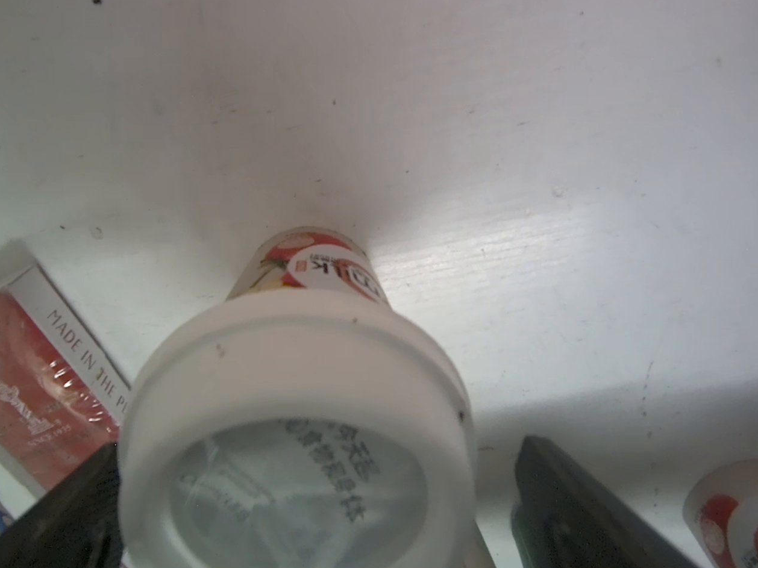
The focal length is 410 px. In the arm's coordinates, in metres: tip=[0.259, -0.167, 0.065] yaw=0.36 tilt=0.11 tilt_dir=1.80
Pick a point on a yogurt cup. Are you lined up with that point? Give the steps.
Yogurt cup: at (297, 350)
Where the gripper would land: (327, 321)
Gap right in the image ≈ -0.005 m
Gap up in the image ≈ 0.040 m (measured in the arm's xy plane; from this camera angle, the point appears below the landing spot)
Image right, in the arm's axes = (cos(yaw), sin(yaw)) = (cos(0.36), sin(0.36)) = (0.936, 0.352)
Image up, in the arm's axes = (-sin(yaw), cos(yaw)) = (-0.352, 0.936)
Move = gap right × image right + gap up × image up = -0.005 × (0.936, 0.352) + 0.040 × (-0.352, 0.936) = (-0.019, 0.036) m
Target = tip + move = (0.259, -0.167) + (-0.019, 0.036) = (0.240, -0.131) m
Length of the move = √((-0.019)² + 0.036²) = 0.041 m
Lined up (within 0.02 m)? 0.041 ≥ 0.02, so no
